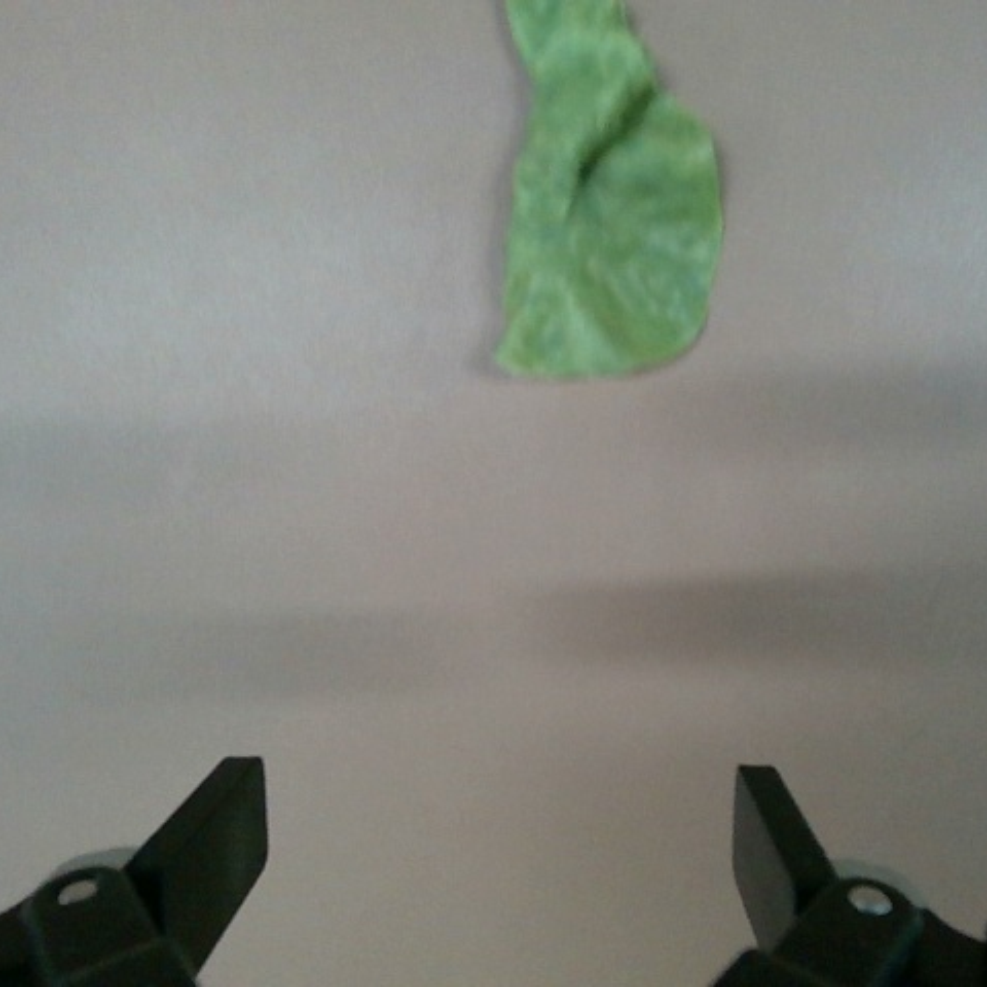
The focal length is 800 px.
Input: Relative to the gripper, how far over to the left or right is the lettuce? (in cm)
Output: 3.0 right
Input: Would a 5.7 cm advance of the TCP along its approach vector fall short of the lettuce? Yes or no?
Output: yes
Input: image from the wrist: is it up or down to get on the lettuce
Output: up
